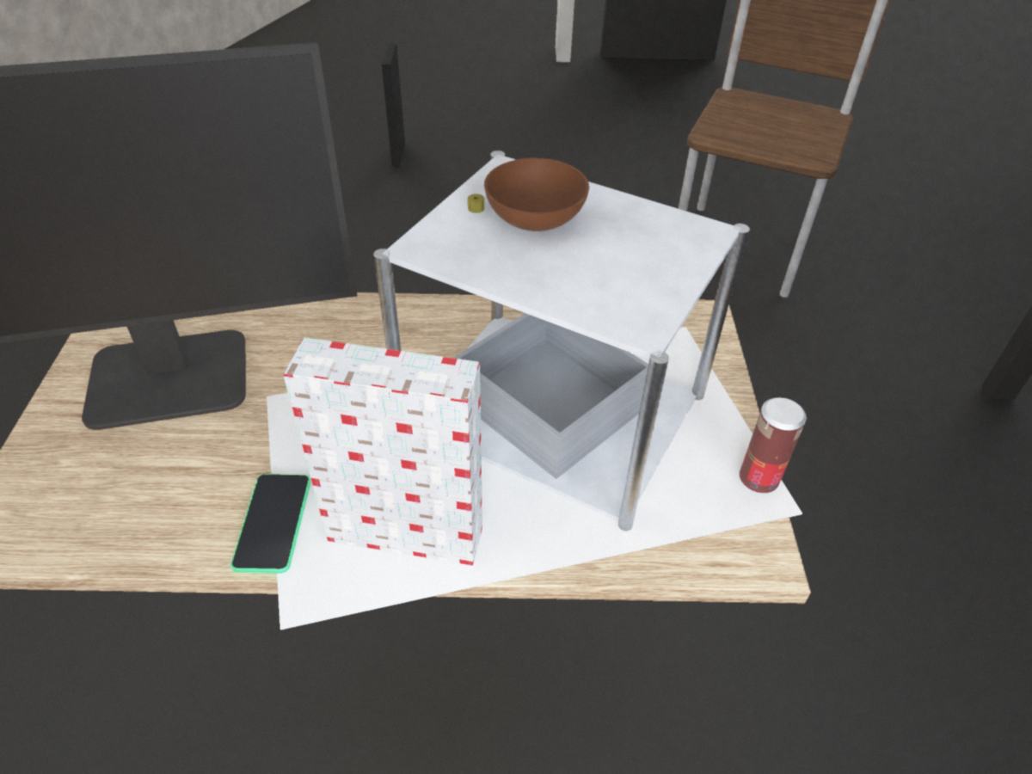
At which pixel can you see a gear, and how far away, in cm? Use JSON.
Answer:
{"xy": [476, 203], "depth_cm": 95.9}

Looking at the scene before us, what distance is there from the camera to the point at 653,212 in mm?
977

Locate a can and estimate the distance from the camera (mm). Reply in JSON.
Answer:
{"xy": [771, 445], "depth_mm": 970}

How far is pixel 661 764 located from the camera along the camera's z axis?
1.543 m

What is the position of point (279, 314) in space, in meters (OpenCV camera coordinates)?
(-0.381, -0.117, 1.276)

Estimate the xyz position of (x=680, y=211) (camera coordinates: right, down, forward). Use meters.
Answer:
(0.204, -0.217, 0.980)

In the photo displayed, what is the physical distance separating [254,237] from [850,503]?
160.6 cm

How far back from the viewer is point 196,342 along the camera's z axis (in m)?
1.210

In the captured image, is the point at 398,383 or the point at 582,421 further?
the point at 582,421

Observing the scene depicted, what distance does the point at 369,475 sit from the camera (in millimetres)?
861

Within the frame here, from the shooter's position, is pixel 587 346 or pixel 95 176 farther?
pixel 587 346

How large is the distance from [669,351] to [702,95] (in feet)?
9.020

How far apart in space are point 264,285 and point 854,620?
1.455m

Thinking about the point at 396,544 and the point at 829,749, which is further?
the point at 829,749

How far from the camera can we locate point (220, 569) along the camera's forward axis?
94.5cm

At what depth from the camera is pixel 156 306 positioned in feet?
3.511

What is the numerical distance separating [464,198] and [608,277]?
0.754 feet

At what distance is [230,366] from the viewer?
3.853 ft

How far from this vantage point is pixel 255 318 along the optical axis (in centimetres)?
126.7
